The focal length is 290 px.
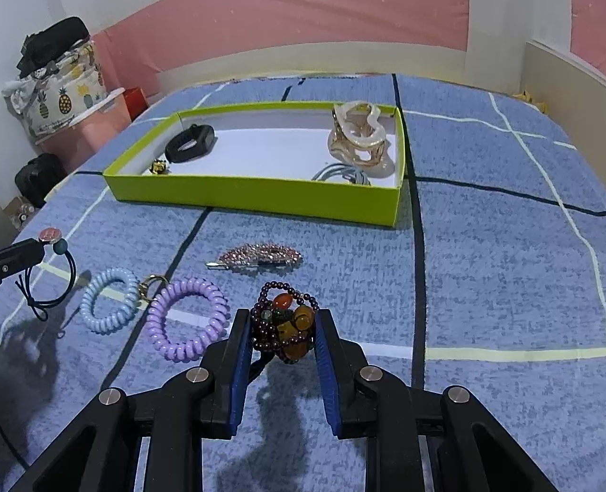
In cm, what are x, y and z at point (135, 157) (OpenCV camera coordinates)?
(-18.6, -10.1, 27.9)

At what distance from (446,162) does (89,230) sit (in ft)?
1.169

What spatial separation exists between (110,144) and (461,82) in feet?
4.669

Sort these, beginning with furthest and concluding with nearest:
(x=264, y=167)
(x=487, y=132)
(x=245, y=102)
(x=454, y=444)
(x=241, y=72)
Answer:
(x=241, y=72) → (x=245, y=102) → (x=487, y=132) → (x=264, y=167) → (x=454, y=444)

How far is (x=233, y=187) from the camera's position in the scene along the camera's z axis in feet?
0.674

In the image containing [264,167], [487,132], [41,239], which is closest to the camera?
[41,239]

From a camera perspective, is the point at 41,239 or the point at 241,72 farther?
the point at 241,72

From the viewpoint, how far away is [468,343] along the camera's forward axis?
13.4 cm

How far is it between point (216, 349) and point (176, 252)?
0.130 metres

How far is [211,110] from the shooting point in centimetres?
32.3

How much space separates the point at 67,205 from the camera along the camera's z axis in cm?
27.5

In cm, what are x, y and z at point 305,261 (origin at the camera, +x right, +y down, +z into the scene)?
(0.1, 1.0, 18.4)

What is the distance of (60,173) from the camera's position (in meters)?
1.082

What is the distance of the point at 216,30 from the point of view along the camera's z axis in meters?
1.171

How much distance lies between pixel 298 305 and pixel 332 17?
1415mm

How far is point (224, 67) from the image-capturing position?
4.383 ft

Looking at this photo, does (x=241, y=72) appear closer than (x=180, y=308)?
No

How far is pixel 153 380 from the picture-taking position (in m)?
0.133

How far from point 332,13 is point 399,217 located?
132.1 cm

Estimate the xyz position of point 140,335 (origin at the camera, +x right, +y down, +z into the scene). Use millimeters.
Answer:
(-99, 55, 153)

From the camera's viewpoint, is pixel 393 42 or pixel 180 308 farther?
pixel 393 42

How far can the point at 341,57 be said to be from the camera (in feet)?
3.882

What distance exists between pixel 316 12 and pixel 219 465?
150.2 centimetres
